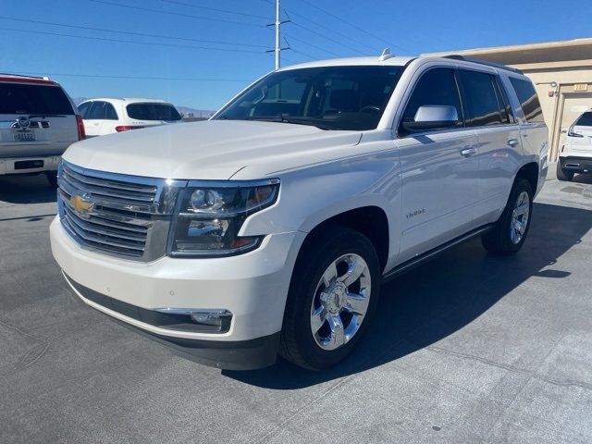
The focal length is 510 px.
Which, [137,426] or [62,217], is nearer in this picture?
[137,426]

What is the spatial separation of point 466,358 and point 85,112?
12368 mm

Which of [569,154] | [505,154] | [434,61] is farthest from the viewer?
[569,154]

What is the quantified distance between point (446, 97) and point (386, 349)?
2.13 metres

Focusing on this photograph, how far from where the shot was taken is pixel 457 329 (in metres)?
3.72

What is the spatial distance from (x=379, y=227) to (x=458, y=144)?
1205 millimetres

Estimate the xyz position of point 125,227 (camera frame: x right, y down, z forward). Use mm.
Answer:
(-874, 26, 2586)

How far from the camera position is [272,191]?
252cm

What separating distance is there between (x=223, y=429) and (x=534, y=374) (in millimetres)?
1917

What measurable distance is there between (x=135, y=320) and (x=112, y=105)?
10561 mm

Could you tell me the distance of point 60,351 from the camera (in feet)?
10.8

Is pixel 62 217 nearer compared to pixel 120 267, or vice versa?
pixel 120 267

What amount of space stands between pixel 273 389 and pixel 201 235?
1.09m

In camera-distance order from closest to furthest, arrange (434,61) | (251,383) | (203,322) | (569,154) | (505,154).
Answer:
(203,322) < (251,383) < (434,61) < (505,154) < (569,154)

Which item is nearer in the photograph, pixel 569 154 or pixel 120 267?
pixel 120 267

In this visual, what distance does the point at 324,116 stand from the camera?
3.77 m

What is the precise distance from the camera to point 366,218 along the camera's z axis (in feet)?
10.8

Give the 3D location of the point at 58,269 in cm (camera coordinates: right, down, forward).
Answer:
(-227, 46, 484)

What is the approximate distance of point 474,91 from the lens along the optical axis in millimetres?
4629

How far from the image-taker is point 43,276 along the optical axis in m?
4.66

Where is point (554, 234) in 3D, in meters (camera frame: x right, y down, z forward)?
(3.48, 0.17, 6.80)

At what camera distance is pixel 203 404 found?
2768 mm

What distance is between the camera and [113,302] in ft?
8.74
